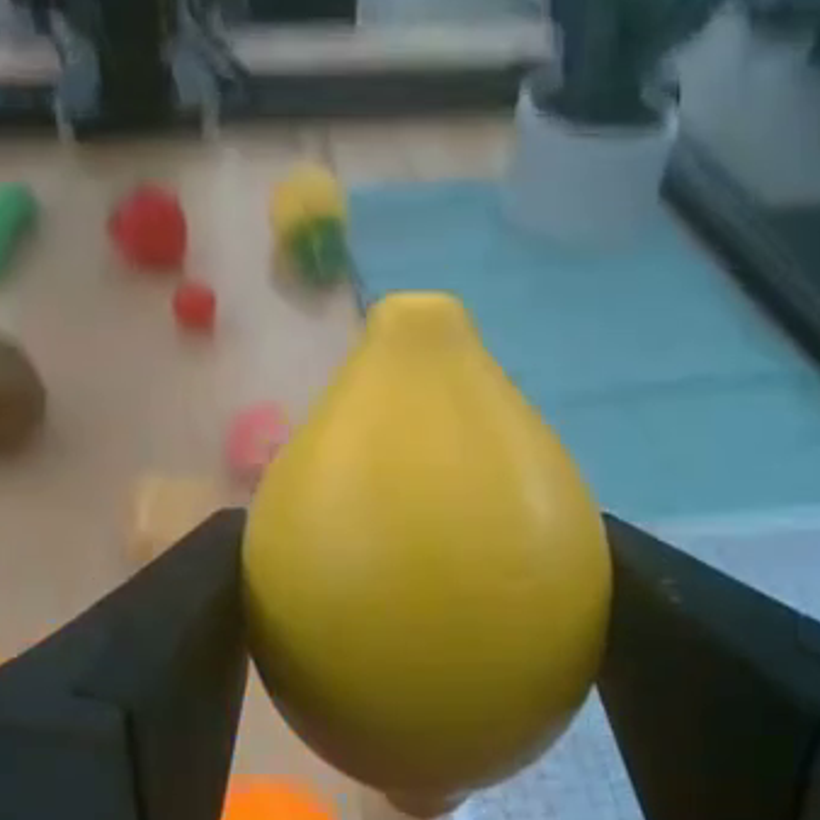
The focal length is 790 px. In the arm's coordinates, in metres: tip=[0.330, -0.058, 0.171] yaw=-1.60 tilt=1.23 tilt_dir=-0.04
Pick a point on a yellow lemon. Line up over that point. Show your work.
Yellow lemon: pixel (428, 581)
Spot straight below the gripper: (400, 562)
Offset right in the image ~ 0.000 m
Offset up in the image ~ -0.019 m
Image right, in the arm's axes = (cos(yaw), sin(yaw)) = (cos(-1.60), sin(-1.60)) = (-0.029, -1.000)
Image up, in the arm's axes = (-sin(yaw), cos(yaw)) = (1.000, -0.029)
Move = offset right * image right + offset up * image up = 0.000 * (-0.029, -1.000) + (-0.019) * (1.000, -0.029) = (-0.019, 0.001) m
New position = tip + move = (0.330, -0.058) + (-0.019, 0.001) = (0.311, -0.057) m
Length of the move = sqrt((-0.019)**2 + 0.001**2) = 0.019 m
Lined up before moving (within 0.02 m)? 0.019 < 0.02, so yes
